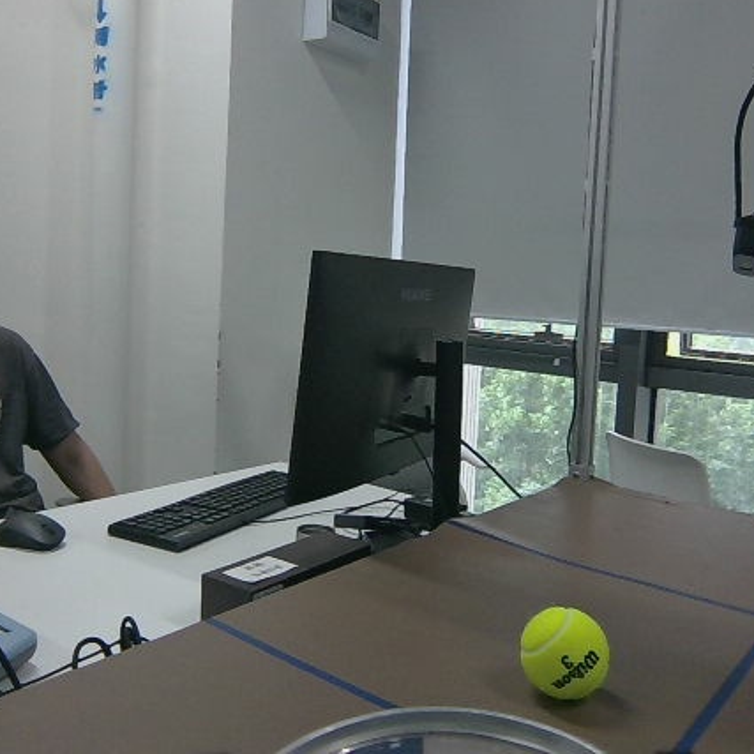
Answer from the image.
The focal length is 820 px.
narrower than 5 inches, the ball?
Answer: Yes.
Give the depth of the monitor located at (377, 414) relative to the camera. (in inches) Digits only.
Answer: 45.3
If I drew a straight line from the monitor located at (377, 414) to the ball located at (565, 652), how long would it be (inches)? Digits only.
Answer: 22.3
